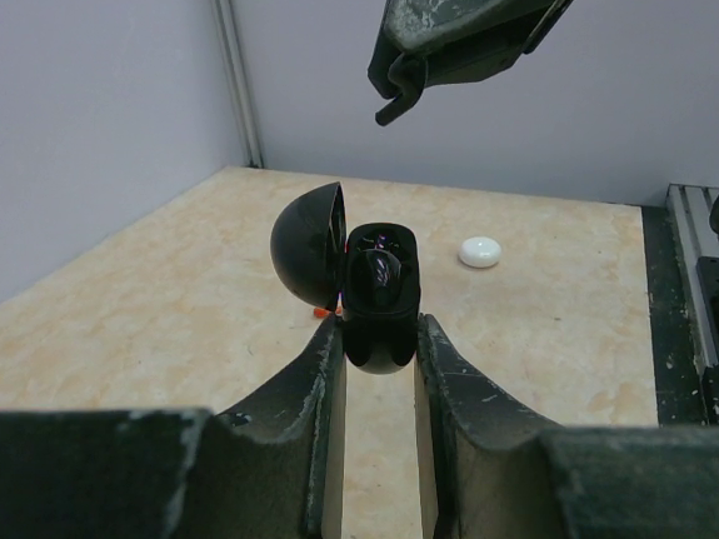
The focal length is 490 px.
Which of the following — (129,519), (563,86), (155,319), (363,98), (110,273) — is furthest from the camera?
(363,98)

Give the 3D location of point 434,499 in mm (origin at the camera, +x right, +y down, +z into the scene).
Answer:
(15, 46, 98)

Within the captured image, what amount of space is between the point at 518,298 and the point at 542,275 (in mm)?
53

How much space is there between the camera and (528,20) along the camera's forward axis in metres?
0.191

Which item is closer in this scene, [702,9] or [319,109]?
[702,9]

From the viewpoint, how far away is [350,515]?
33.4 cm

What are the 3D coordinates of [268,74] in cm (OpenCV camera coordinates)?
(-16.2, -34.7, 87.0)

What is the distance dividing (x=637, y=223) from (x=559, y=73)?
0.239 metres

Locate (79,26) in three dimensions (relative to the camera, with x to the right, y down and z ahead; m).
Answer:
(-0.356, -0.309, 0.627)

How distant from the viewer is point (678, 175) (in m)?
0.684

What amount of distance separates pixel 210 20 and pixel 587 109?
625 mm

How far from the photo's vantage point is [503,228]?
0.641 meters

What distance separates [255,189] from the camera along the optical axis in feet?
2.705

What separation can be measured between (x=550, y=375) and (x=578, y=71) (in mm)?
466

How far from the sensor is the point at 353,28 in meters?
0.765

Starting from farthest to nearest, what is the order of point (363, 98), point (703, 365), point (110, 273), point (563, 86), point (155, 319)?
point (363, 98) → point (563, 86) → point (110, 273) → point (155, 319) → point (703, 365)

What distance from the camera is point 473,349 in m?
0.457

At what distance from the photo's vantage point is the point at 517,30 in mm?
195

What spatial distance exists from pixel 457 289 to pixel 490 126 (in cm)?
34.3

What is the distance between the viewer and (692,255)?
1.798ft

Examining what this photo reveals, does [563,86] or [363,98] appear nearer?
[563,86]

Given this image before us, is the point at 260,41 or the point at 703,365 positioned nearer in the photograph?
the point at 703,365

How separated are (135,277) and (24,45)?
11.53 inches
